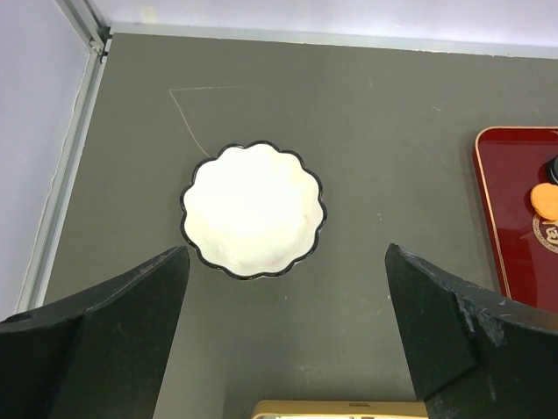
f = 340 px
Of point (266,104) and point (267,234), which sits deeper in the scene? point (266,104)
Give me the depth of point (64,380). I need it in cm. Number only. 7.0
What's the depth to point (346,158)? I need it in cm. Number only. 39.9
Guess how far point (279,259) is from the lens. I need it in cm. Number only. 33.8
Need the camera-distance difference: point (257,241) minus point (397,297). I need it in cm. Number only. 21.7
how far apart point (279,259) and point (397,297)
I need it in cm. Number only. 21.0
